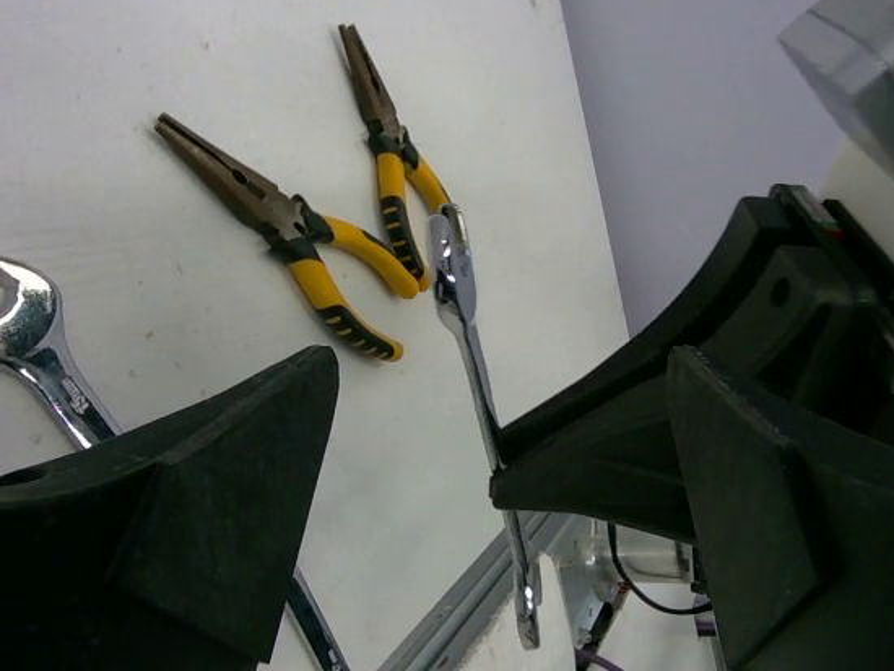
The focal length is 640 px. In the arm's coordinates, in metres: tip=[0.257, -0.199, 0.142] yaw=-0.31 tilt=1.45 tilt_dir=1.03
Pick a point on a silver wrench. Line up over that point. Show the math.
Silver wrench: at (34, 350)
Where the gripper would land: (110, 424)
Gap right in the image ≈ -0.030 m
Gap up in the image ≈ 0.017 m
Image right, in the arm's axes = (cos(yaw), sin(yaw)) = (cos(-0.31), sin(-0.31)) = (0.952, -0.305)
Image up, in the arm's axes = (-sin(yaw), cos(yaw)) = (0.305, 0.952)
Move = gap right × image right + gap up × image up = -0.030 × (0.952, -0.305) + 0.017 × (0.305, 0.952) = (-0.023, 0.025) m
Goal = tip + move = (0.257, -0.199) + (-0.023, 0.025) = (0.234, -0.174) m
Distance to move = √((-0.023)² + 0.025²) = 0.034 m
Lined up before moving (within 0.02 m)? 0.034 ≥ 0.02, so no
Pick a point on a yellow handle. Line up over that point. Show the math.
Yellow handle: at (312, 277)
Where the gripper would land: (110, 424)
Gap right in the image ≈ 0.070 m
Gap up in the image ≈ 0.083 m
Image right, in the arm's axes = (cos(yaw), sin(yaw)) = (cos(-0.31), sin(-0.31)) = (0.952, -0.305)
Image up, in the arm's axes = (-sin(yaw), cos(yaw)) = (0.305, 0.952)
Move = gap right × image right + gap up × image up = 0.070 × (0.952, -0.305) + 0.083 × (0.305, 0.952) = (0.092, 0.058) m
Goal = tip + move = (0.257, -0.199) + (0.092, 0.058) = (0.349, -0.141) m
Distance to move = √(0.092² + 0.058²) = 0.109 m
Lined up before moving (within 0.02 m)? 0.109 ≥ 0.02, so no
